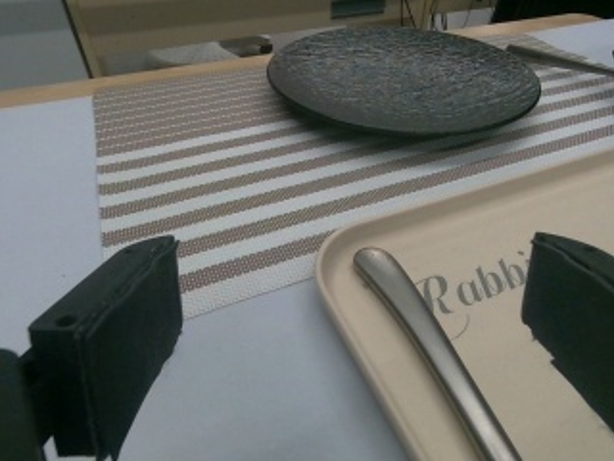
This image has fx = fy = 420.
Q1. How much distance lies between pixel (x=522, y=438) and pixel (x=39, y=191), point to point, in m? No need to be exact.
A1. 0.27

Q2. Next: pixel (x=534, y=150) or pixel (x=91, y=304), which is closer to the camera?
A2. pixel (x=91, y=304)

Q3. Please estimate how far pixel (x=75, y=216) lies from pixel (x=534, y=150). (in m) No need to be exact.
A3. 0.29

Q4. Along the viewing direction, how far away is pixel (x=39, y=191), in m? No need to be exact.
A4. 0.24

